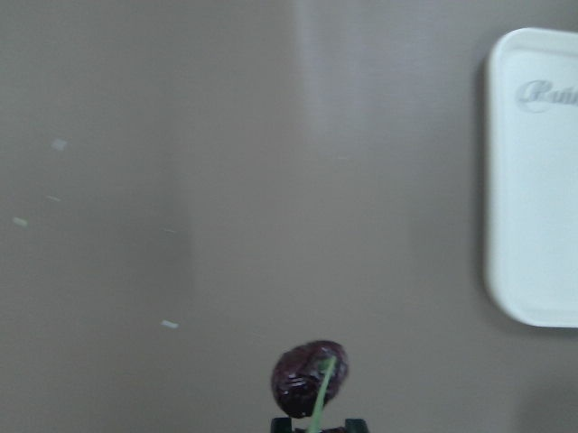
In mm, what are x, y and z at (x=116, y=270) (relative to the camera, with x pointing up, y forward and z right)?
(-32, 260, -107)

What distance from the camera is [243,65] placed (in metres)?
0.294

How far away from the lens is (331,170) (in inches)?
11.30

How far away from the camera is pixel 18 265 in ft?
0.838

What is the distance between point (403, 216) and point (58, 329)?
0.751 ft

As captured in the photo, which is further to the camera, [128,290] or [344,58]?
[344,58]

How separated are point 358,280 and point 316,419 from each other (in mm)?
128

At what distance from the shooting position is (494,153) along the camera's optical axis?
11.87 inches

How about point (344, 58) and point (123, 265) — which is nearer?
point (123, 265)

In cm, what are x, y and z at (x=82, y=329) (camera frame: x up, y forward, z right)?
(-6.7, 25.2, -12.4)

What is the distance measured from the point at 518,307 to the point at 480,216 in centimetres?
6.5

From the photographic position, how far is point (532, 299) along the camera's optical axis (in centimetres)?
28.3

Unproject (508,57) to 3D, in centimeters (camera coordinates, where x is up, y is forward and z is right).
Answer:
(12.2, 31.6, 16.5)

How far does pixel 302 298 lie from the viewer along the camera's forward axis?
0.882ft

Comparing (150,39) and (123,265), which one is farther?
(150,39)

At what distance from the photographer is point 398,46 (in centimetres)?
30.9

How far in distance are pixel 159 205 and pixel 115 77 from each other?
95mm

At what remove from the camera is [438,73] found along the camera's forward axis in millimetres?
308

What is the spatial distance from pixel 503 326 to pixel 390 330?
0.077 meters

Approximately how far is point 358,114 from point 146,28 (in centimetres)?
15.9

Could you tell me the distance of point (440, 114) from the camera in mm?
303
